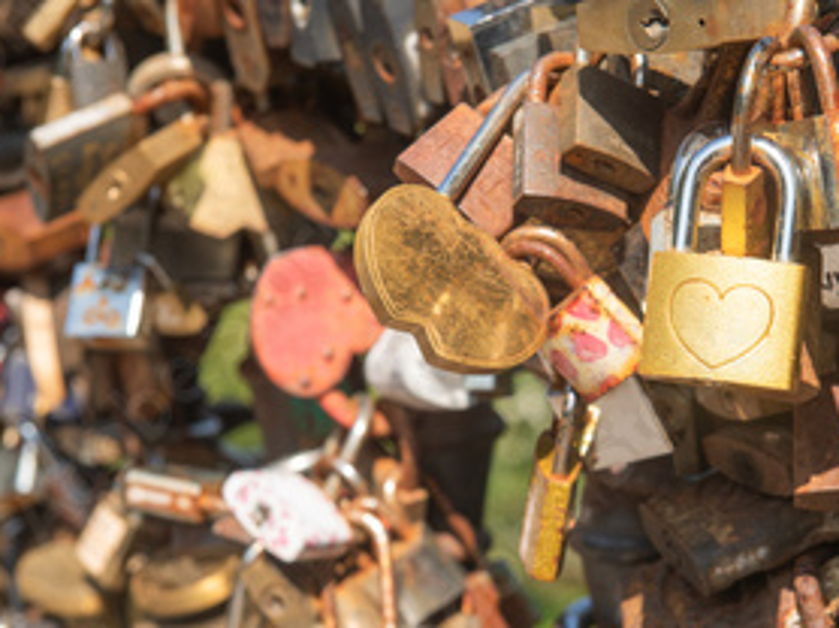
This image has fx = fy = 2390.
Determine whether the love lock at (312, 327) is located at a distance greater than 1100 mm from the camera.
No
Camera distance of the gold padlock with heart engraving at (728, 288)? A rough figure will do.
The depth is 532 mm.
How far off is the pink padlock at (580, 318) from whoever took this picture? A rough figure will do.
I'd say 590 mm.
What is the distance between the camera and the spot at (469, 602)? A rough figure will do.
It's about 851 mm away.
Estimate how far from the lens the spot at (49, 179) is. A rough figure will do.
I'd estimate 825 mm.
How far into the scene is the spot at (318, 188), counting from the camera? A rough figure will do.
Depth: 803 mm.
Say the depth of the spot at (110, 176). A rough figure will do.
Looks like 814 mm.
